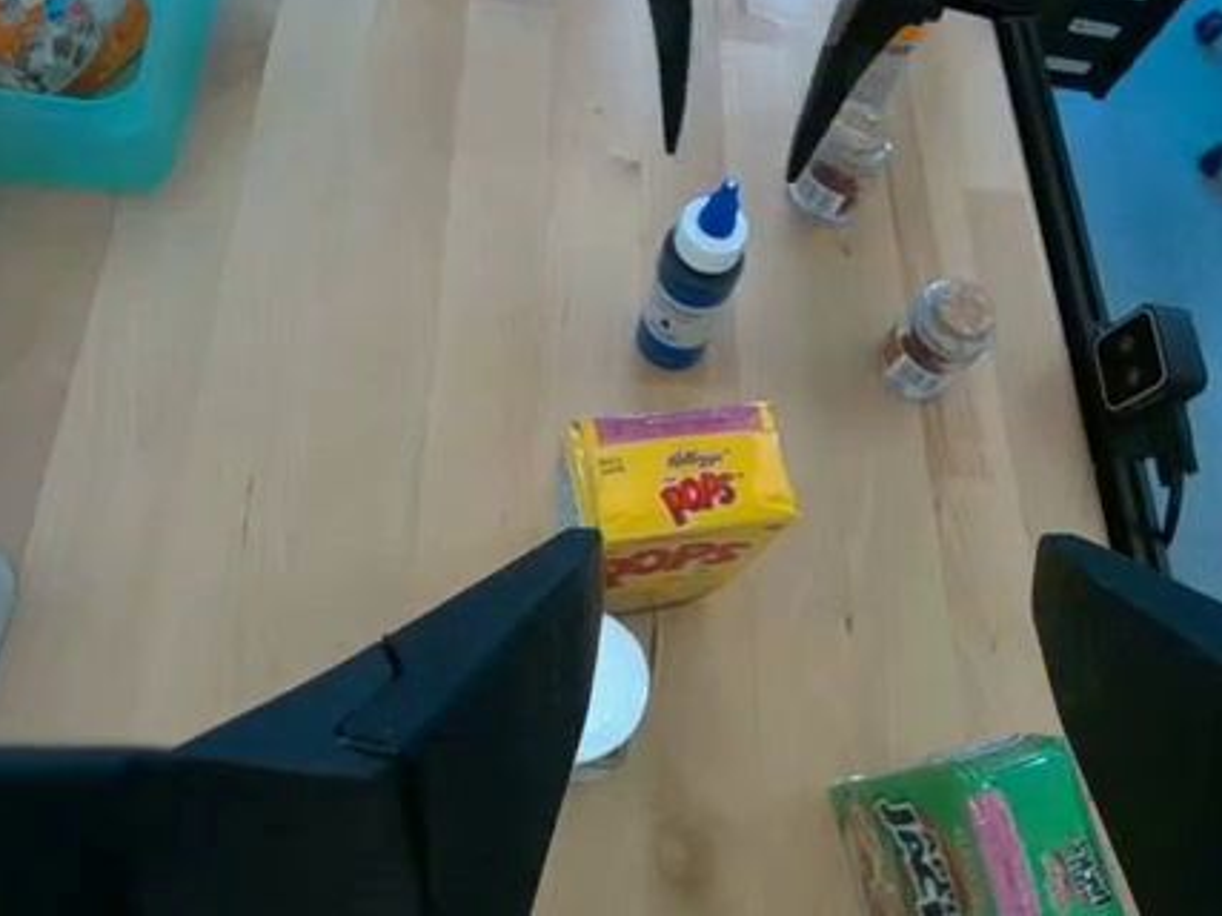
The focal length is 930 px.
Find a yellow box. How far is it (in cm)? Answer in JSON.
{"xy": [673, 476], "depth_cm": 28.4}
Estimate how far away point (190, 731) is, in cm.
33.4
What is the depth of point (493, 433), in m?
0.408
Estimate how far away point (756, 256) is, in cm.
48.3
